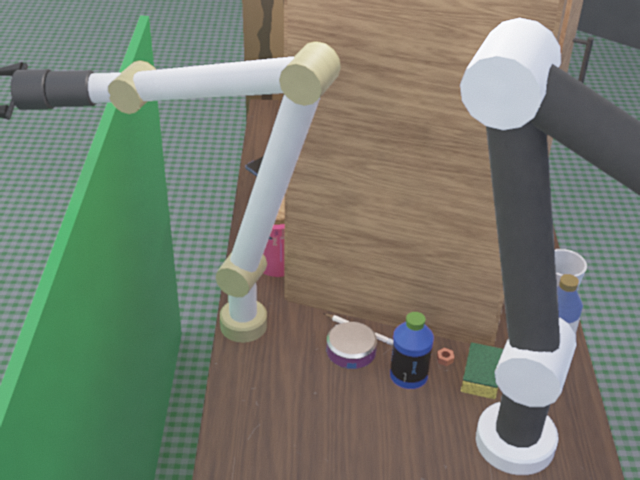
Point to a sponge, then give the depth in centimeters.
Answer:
(481, 370), 151.3 centimeters

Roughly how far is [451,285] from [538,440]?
0.289 metres

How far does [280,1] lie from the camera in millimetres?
2054

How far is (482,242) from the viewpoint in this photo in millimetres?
1462

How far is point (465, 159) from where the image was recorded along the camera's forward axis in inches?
54.20

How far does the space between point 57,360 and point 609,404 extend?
169.3cm

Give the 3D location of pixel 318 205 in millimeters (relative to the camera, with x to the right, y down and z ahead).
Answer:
(-2, -57, 1517)

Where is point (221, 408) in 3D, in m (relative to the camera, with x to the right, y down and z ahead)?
(-0.158, 0.271, 1.482)

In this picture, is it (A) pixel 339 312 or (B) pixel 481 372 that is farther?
(A) pixel 339 312

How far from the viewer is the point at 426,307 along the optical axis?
1583mm

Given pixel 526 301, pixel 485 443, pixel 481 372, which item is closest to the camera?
pixel 526 301

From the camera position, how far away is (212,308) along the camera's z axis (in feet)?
9.339

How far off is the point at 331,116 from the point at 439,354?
455 millimetres

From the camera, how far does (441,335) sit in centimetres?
161.3

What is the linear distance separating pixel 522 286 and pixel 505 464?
0.331 m

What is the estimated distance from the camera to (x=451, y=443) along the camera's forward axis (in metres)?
1.438

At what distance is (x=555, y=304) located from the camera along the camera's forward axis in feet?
4.055

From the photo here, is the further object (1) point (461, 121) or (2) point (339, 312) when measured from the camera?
(2) point (339, 312)
